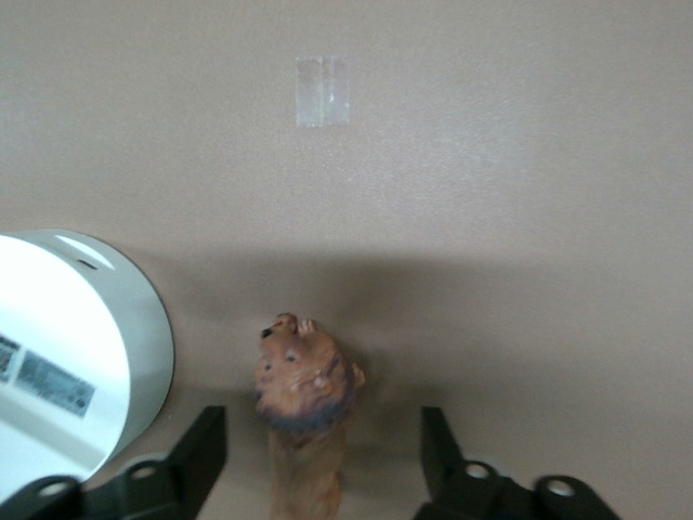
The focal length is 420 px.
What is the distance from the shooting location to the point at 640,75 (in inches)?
6.78

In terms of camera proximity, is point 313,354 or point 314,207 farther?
point 314,207

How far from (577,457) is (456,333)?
0.08 metres

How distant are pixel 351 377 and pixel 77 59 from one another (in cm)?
18.7

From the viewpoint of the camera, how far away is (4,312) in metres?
0.17

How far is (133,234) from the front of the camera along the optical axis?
197 millimetres

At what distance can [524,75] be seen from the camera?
17.6 centimetres

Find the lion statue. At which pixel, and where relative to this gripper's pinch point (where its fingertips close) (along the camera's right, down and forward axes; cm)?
(306, 402), offset (-0.2, -2.2, -4.1)

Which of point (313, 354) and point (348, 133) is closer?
point (313, 354)

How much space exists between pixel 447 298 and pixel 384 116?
85 millimetres

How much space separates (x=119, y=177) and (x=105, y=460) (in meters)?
0.12

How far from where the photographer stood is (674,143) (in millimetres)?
174

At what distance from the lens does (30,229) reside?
0.20 m

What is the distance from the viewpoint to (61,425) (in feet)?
0.60

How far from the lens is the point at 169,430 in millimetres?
208

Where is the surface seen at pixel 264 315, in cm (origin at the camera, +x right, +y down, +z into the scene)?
(-4.0, 2.4, 19.7)

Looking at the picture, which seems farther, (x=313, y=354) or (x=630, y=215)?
(x=630, y=215)

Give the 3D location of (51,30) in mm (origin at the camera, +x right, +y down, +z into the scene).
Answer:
(-135, -105, 188)
